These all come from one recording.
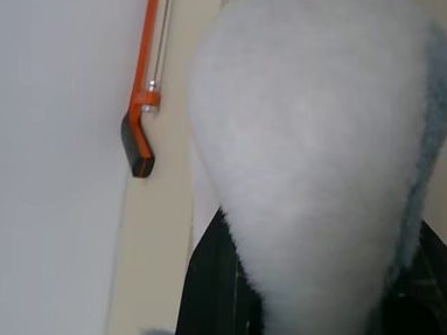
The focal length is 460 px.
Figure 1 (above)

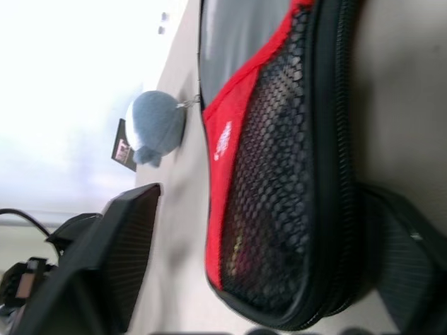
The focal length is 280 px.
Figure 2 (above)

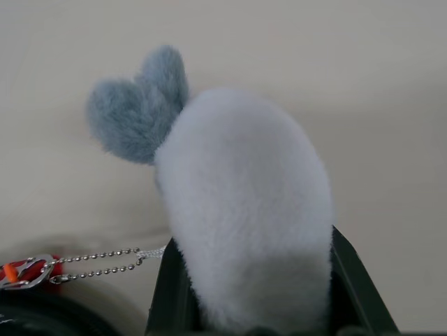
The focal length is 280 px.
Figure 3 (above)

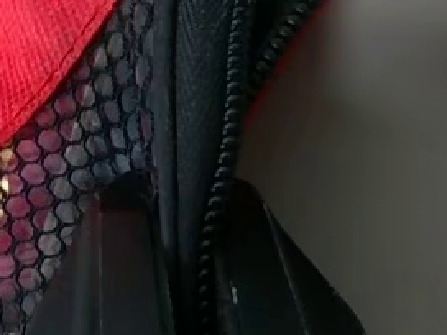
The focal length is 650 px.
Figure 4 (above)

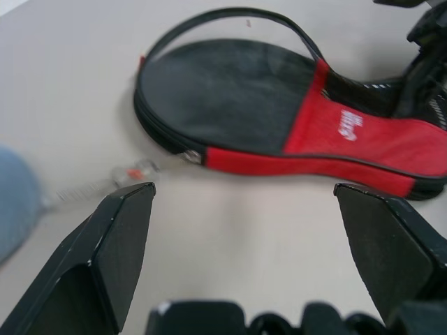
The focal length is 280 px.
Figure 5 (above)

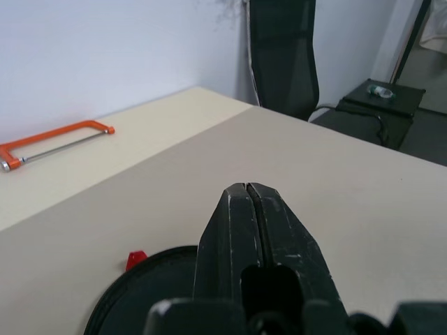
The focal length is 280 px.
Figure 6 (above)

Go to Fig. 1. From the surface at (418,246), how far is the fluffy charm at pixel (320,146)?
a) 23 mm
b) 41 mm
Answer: a
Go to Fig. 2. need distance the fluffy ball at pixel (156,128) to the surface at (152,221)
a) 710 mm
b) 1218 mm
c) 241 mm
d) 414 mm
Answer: c
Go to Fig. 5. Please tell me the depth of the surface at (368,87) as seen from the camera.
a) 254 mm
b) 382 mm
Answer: a
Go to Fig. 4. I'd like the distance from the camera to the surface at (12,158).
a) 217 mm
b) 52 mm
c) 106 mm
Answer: c
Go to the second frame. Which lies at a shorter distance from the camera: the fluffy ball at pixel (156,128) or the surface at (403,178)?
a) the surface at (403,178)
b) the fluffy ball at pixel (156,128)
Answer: a
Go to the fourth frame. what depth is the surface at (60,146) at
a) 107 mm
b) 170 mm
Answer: a
